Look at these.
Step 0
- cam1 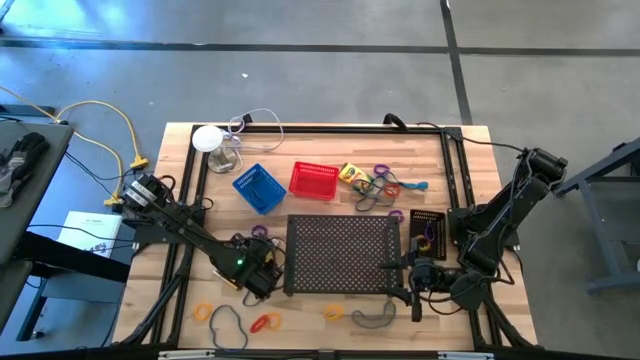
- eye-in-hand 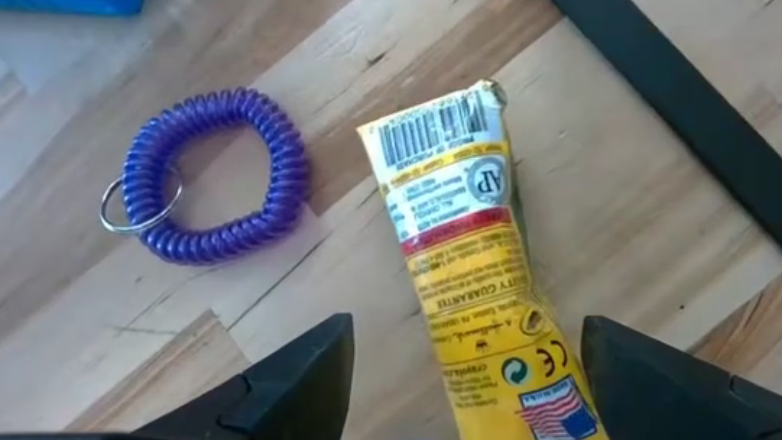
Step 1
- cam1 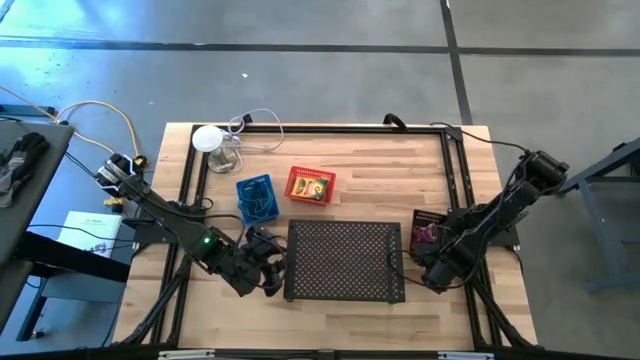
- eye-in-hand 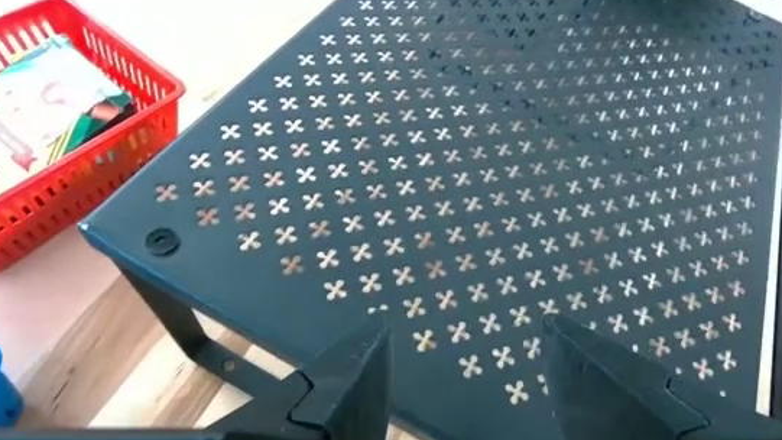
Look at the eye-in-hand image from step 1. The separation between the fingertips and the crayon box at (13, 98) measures 11.8 inches.
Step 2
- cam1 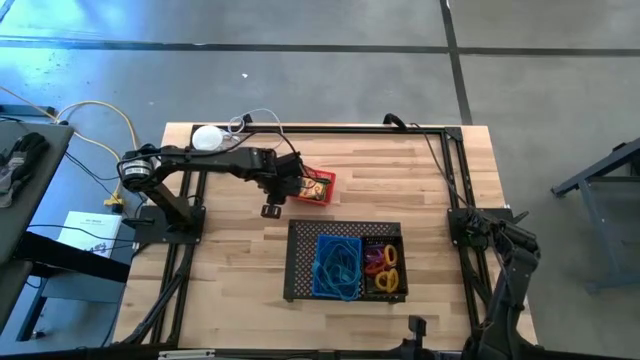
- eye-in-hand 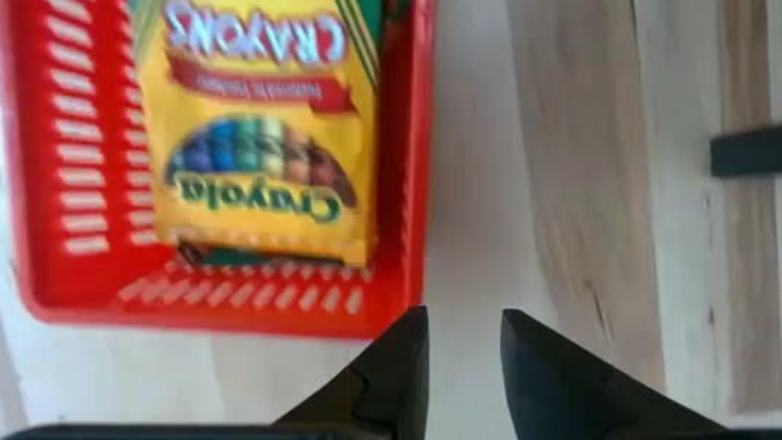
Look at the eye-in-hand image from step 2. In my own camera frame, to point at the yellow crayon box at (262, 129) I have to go up.
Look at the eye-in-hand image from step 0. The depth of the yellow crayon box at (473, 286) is 4.2 inches.
